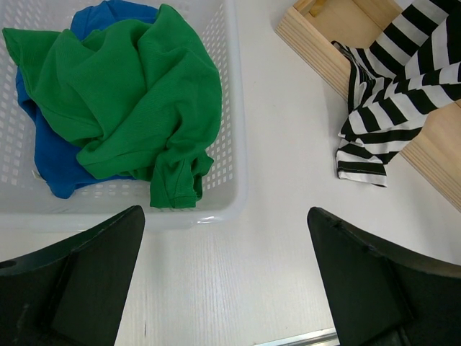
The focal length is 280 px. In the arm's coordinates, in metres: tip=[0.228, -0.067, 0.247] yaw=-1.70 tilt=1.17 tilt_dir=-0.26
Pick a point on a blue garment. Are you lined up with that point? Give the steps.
Blue garment: pixel (56, 163)
Spot straight below the gripper: (175, 239)
Offset right in the picture ~ -0.143 m
Offset up in the picture ~ 0.076 m
Picture right, in the arm's axes = (cos(yaw), sin(yaw)) = (cos(-1.70), sin(-1.70)) = (-0.129, -0.992)
Picture up, in the arm's axes = (-sin(yaw), cos(yaw)) = (0.992, -0.129)
Move = offset right * picture right + offset up * picture up = -0.143 * (-0.129, -0.992) + 0.076 * (0.992, -0.129) = (0.094, 0.132) m
Goal = tip + move = (0.228, -0.067) + (0.094, 0.132) = (0.322, 0.065) m
Length of the move = sqrt(0.094**2 + 0.132**2) = 0.162 m
Lined up (within 0.02 m)? 0.162 >= 0.02, so no
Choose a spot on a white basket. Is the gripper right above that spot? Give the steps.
White basket: pixel (79, 215)
Spot straight below the gripper: (175, 239)
Offset right in the picture ~ -0.099 m
Offset up in the picture ~ 0.012 m
Picture right, in the arm's axes = (cos(yaw), sin(yaw)) = (cos(-1.70), sin(-1.70)) = (-0.129, -0.992)
Picture up, in the arm's axes = (-sin(yaw), cos(yaw)) = (0.992, -0.129)
Move = offset right * picture right + offset up * picture up = -0.099 * (-0.129, -0.992) + 0.012 * (0.992, -0.129) = (0.025, 0.097) m
Goal = tip + move = (0.228, -0.067) + (0.025, 0.097) = (0.253, 0.030) m
Length of the move = sqrt(0.025**2 + 0.097**2) = 0.100 m
Lined up (within 0.02 m)? 0.100 >= 0.02, so no
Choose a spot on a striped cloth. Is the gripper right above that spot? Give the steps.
Striped cloth: pixel (423, 59)
Spot straight below the gripper: (175, 239)
Offset right in the picture ~ 0.325 m
Offset up in the picture ~ 0.258 m
Picture right, in the arm's axes = (cos(yaw), sin(yaw)) = (cos(-1.70), sin(-1.70)) = (-0.129, -0.992)
Picture up, in the arm's axes = (-sin(yaw), cos(yaw)) = (0.992, -0.129)
Move = offset right * picture right + offset up * picture up = 0.325 * (-0.129, -0.992) + 0.258 * (0.992, -0.129) = (0.214, -0.356) m
Goal = tip + move = (0.228, -0.067) + (0.214, -0.356) = (0.442, -0.423) m
Length of the move = sqrt(0.214**2 + (-0.356)**2) = 0.415 m
Lined up (within 0.02 m)? 0.415 >= 0.02, so no
